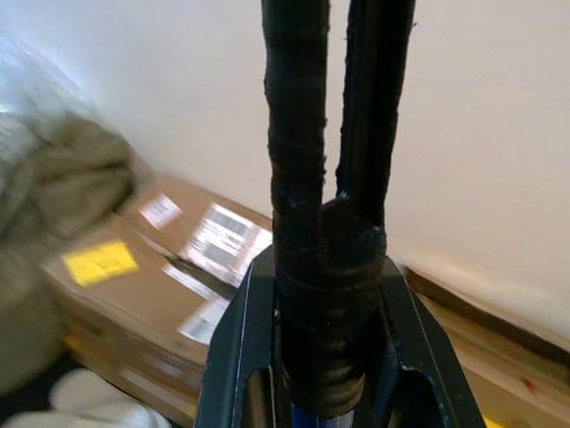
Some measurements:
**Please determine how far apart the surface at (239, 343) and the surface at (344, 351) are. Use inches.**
0.9 in

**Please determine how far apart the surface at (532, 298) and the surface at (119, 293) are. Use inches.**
26.7 in

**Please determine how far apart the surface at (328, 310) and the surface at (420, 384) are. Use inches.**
0.8 in

